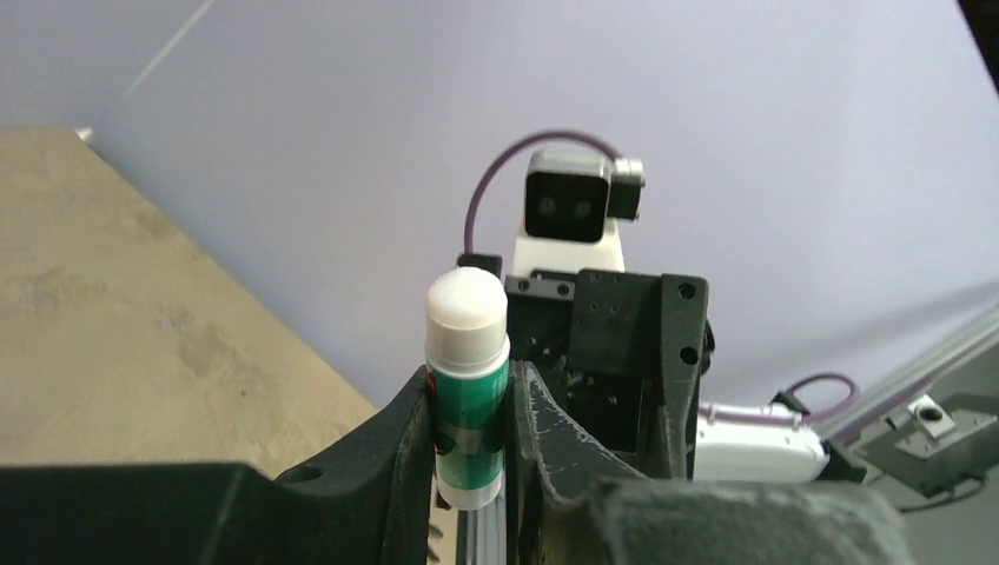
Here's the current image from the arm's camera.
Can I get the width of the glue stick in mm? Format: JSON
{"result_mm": 17}

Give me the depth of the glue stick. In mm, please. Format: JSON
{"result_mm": 106}

